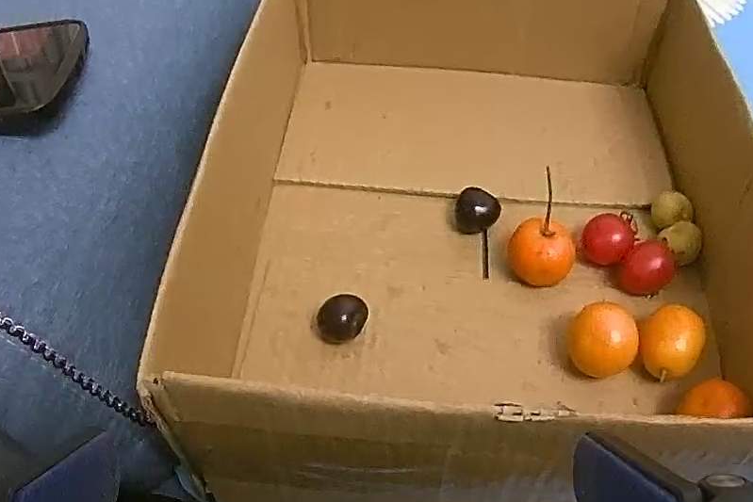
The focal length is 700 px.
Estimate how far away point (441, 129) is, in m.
0.47
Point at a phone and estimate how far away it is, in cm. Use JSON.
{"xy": [1, 80], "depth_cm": 30.5}
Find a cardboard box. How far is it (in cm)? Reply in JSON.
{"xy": [394, 80], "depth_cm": 49.9}
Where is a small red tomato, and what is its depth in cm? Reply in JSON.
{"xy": [645, 271], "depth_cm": 36.4}
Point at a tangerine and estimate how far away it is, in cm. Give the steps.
Position in the image: (603, 331)
Edges: (602, 301), (602, 377)
Size in the image = 377 - 301 = 76 px
Physical size ~ 3.8 cm
Depth = focal length * physical size / size in the image = 700 * 3.8 / 76 = 35.0 cm
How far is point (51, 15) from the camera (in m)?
0.36
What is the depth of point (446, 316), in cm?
37.8
